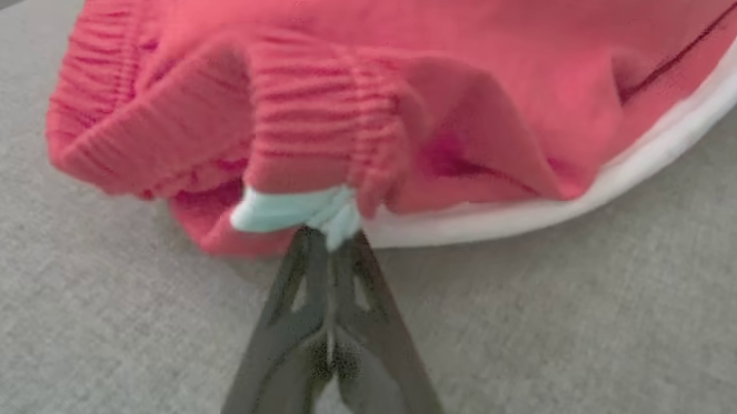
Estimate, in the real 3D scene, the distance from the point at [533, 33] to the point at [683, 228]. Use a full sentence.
Measured point to point, the point at [533, 33] and the point at [683, 228] are 7.0 cm apart.
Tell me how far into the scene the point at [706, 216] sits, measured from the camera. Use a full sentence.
The point at [706, 216] is at a depth of 16.4 cm.
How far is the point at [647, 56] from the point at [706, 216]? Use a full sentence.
Between the point at [647, 56] and the point at [706, 216], the distance is 5.0 cm.
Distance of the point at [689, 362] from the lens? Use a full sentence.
In this image, the depth of the point at [689, 362] is roughly 13.0 cm.
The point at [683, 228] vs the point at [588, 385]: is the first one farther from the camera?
yes
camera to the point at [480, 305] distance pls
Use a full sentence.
From the lens, the point at [480, 305] is about 13.1 cm away.
